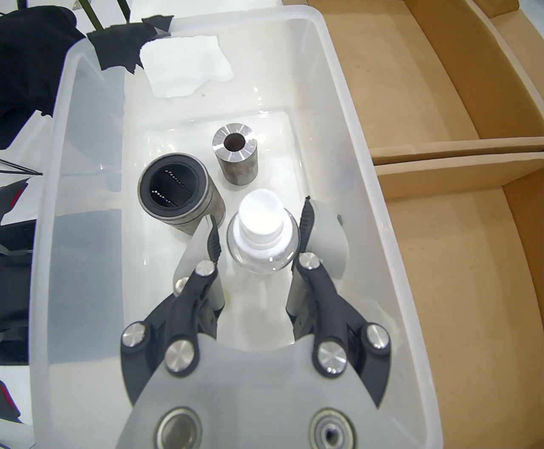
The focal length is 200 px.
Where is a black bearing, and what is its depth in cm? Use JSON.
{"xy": [178, 191], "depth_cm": 17.5}
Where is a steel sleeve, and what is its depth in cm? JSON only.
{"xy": [237, 158], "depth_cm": 16.7}
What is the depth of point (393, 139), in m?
0.23
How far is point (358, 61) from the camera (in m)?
0.25
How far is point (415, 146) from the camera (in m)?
0.15
